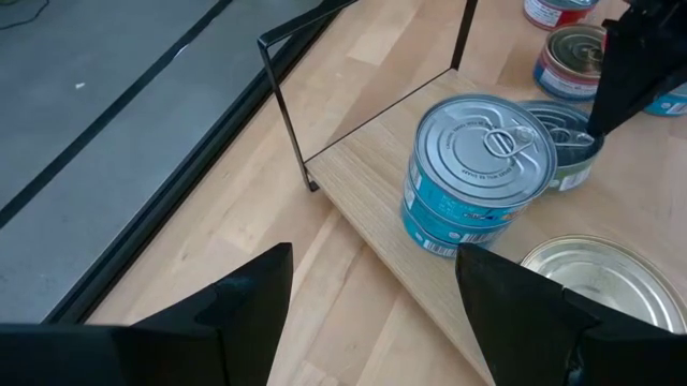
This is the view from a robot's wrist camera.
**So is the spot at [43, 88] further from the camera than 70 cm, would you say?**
Yes

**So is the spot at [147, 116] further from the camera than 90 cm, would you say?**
Yes

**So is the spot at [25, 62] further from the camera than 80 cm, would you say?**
Yes

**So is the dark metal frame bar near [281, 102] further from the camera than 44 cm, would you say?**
No

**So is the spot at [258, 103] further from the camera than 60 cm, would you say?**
No

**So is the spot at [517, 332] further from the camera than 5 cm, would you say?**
Yes

